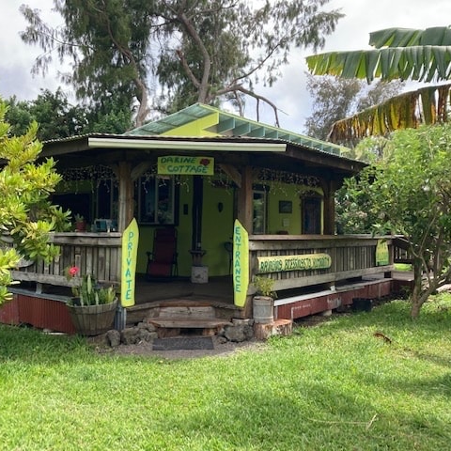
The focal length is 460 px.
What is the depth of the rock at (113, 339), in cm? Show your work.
Edge pixels: (113, 329), (113, 348)
Real span: about 24.3 cm
Span in the image = 348 - 329 = 19 px
Depth = focal length * real span / span in the image = 460 * 24.3 / 19 = 588.3 cm
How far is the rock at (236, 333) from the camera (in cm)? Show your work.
Edge pixels: (223, 333), (245, 333)
Real span: about 30.5 cm
Span in the image = 245 - 223 = 22 px
Depth = focal length * real span / span in the image = 460 * 30.5 / 22 = 637.7 cm
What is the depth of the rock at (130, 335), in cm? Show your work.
Edge pixels: (120, 336), (139, 336)
Real span: about 25.8 cm
Span in the image = 139 - 120 = 19 px
Depth = focal length * real span / span in the image = 460 * 25.8 / 19 = 624.6 cm
